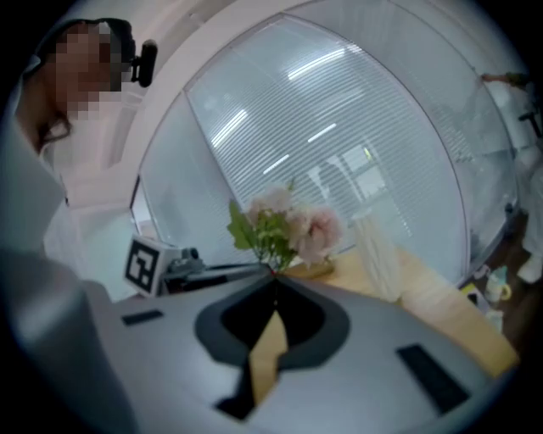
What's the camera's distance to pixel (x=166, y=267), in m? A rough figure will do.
0.12 m.
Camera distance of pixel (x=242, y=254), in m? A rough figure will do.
Around 0.71 m.
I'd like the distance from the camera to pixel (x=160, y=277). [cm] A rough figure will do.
That's 11 cm.
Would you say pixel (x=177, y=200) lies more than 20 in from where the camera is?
Yes
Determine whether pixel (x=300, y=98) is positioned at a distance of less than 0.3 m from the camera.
No
